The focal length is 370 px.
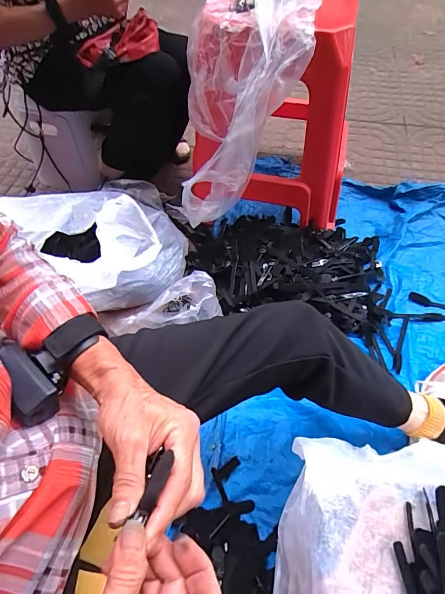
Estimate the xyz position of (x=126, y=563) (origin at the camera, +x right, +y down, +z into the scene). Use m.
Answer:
(-0.055, 0.154, 0.226)

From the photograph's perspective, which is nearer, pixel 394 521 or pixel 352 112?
pixel 394 521

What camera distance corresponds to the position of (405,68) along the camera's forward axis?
63.88 inches

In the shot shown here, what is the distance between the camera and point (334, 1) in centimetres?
80.1

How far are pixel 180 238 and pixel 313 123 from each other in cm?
45.8

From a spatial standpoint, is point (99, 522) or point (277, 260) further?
point (277, 260)

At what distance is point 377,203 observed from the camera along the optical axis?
1.09 m

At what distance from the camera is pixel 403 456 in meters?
0.52

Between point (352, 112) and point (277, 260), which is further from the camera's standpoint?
point (352, 112)

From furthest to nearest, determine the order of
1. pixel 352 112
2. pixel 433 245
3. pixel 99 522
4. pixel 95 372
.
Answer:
pixel 352 112 > pixel 433 245 > pixel 99 522 > pixel 95 372

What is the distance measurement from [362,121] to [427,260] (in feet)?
2.23

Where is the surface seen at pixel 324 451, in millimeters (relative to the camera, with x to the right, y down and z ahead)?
(144, 214, 530)

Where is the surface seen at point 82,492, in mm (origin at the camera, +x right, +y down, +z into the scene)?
(-123, 171, 340)

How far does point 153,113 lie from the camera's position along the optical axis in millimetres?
915

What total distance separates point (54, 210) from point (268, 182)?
52.3 centimetres

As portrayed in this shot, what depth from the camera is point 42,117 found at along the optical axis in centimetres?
97.7

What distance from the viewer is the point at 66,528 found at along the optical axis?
33.1 cm

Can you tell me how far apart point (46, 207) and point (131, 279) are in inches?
11.13

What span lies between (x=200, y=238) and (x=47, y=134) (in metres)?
0.50

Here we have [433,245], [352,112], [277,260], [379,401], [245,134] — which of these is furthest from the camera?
[352,112]

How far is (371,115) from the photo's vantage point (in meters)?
1.37

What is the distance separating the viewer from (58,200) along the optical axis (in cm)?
91.0

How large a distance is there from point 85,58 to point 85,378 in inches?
30.38
